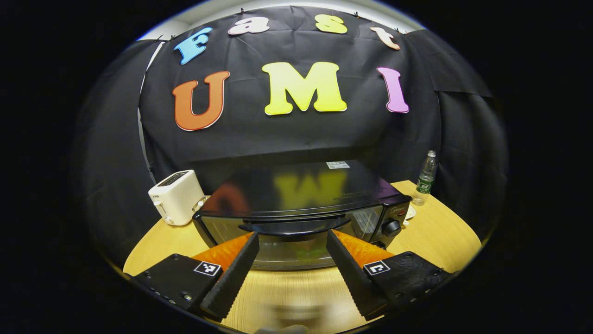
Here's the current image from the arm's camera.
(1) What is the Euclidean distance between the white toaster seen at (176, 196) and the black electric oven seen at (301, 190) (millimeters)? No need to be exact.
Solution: From the white toaster seen at (176, 196) to the black electric oven seen at (301, 190) it is 363 millimeters.
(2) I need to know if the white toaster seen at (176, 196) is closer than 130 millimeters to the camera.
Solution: nope
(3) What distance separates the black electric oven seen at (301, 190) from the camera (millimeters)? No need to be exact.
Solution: The black electric oven seen at (301, 190) sits 214 millimeters from the camera.
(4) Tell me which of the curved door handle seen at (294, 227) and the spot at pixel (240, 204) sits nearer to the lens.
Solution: Measured from the camera, the closer of the curved door handle seen at (294, 227) and the spot at pixel (240, 204) is the curved door handle seen at (294, 227).
